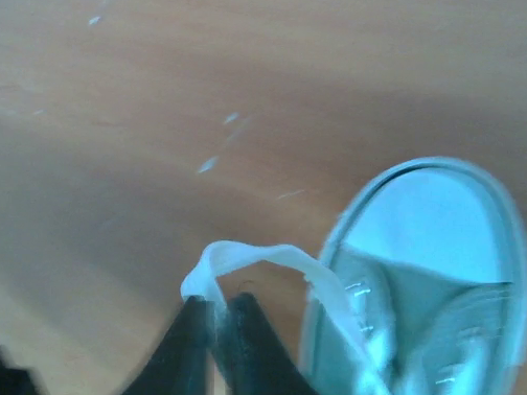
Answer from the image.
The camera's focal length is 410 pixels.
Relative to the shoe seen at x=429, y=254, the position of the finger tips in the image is lower.
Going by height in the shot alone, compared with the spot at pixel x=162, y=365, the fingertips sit higher.
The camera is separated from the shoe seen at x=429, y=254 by 17.7 centimetres.
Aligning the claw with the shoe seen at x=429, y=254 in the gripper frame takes 9.1 centimetres right and 3.8 centimetres down.
